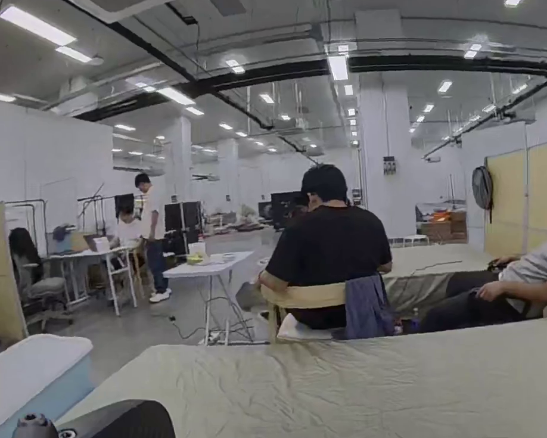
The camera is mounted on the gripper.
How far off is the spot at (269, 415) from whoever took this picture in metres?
0.86
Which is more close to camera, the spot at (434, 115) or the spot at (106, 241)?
spot at (106, 241)
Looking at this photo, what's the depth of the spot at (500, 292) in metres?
1.28
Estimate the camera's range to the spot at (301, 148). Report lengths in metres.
8.73
